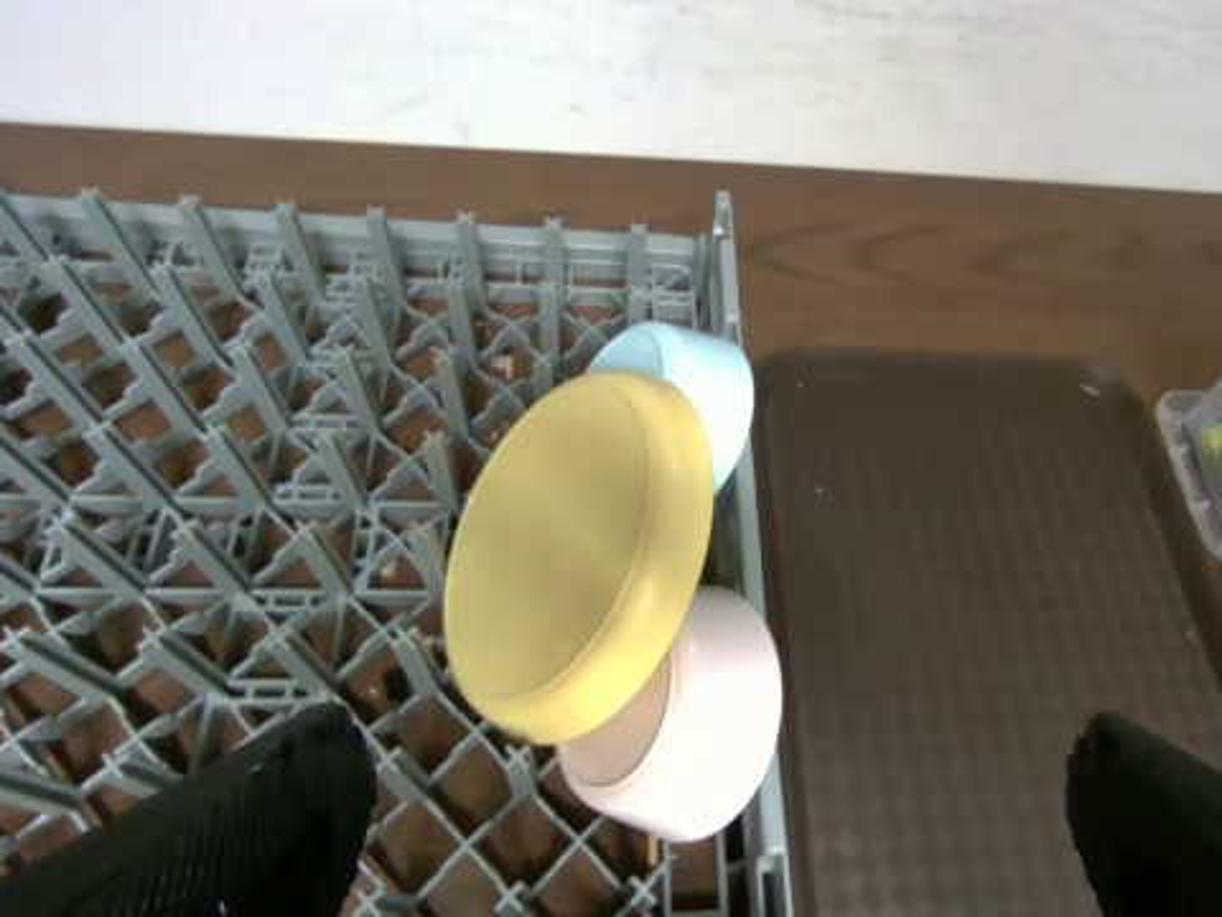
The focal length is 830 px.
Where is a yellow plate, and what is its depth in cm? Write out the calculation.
Position in the image: (579, 546)
Edges: (511, 729), (646, 377)
Size in the image = √((646 - 511)² + (729 - 377)²) = 377 px
Actual size ≈ 16.5 cm
Distance = focal length · actual size / size in the image = 830 · 16.5 / 377 = 36.3 cm
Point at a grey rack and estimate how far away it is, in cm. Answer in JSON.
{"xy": [217, 390], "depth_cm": 51.5}
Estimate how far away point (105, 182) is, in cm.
59.7
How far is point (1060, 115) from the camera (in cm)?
68.7
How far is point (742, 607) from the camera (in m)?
0.383
